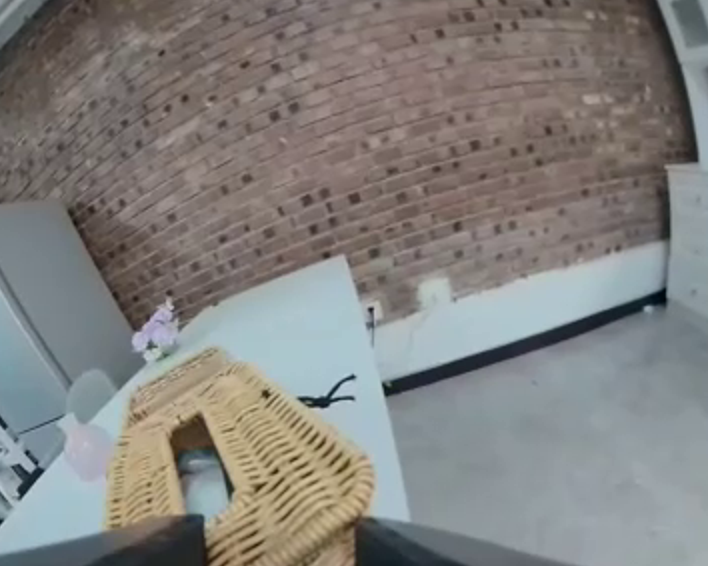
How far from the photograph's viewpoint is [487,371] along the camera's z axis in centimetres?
146.5

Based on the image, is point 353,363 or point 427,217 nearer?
point 353,363

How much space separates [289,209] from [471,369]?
1144mm

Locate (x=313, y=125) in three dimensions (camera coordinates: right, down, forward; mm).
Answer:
(-137, -628, 1193)

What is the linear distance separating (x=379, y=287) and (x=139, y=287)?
1122 mm

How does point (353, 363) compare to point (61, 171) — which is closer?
point (353, 363)

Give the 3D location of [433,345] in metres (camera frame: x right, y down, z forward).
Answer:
(0.385, 0.284, 1.461)

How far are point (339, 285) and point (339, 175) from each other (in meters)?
0.630

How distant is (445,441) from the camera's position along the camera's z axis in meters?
1.104

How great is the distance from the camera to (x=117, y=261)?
3.866 feet

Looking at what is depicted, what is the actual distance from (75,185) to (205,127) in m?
0.687

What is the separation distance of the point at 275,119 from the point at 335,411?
3.938 ft

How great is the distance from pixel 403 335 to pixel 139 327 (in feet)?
4.285

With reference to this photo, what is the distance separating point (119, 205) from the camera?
113.0 cm

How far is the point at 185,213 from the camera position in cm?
118.9

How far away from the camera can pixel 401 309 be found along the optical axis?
4.639 feet

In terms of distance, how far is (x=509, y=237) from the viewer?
140.3cm

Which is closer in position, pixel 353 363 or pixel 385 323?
pixel 353 363

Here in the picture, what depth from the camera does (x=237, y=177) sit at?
3.915 feet

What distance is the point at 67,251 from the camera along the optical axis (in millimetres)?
955

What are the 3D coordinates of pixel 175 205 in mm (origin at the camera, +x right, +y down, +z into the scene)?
(-735, -372, 1174)
